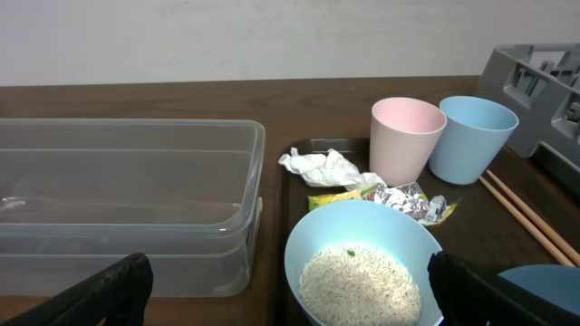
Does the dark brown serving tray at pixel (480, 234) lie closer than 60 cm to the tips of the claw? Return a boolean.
True

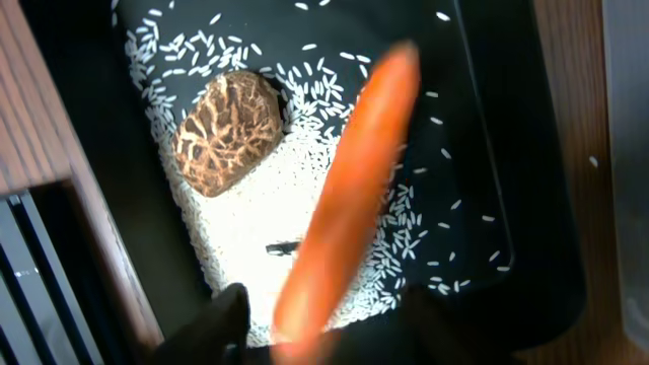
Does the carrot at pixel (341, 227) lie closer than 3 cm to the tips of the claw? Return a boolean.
False

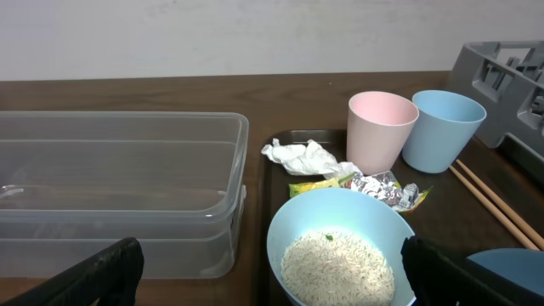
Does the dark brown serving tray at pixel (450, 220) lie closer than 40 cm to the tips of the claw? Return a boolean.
True

